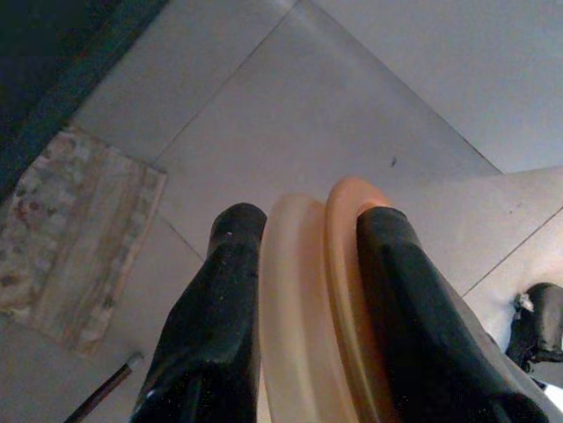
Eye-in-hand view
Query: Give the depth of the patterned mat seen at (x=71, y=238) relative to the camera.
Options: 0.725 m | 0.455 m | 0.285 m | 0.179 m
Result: 0.725 m
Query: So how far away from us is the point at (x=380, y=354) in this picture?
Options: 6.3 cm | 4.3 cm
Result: 6.3 cm
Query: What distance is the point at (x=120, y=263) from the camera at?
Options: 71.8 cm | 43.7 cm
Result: 71.8 cm
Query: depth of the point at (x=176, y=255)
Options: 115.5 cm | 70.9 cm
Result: 70.9 cm
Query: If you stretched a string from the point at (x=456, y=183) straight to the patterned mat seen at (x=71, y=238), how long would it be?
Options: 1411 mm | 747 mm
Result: 747 mm
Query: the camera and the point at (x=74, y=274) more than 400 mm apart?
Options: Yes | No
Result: Yes
